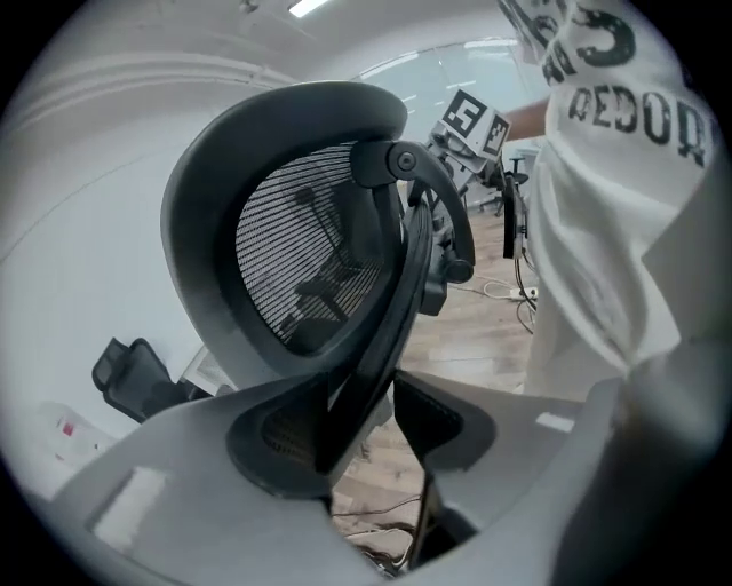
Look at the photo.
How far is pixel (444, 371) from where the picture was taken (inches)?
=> 37.1 in or so.
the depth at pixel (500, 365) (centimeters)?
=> It's about 79.9 cm away.
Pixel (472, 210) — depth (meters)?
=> 2.326 m, roughly.
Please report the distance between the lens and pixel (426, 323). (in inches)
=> Around 49.8 in.
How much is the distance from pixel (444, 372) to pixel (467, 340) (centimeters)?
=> Just about 26.9 cm.
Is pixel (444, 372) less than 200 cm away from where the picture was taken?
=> yes
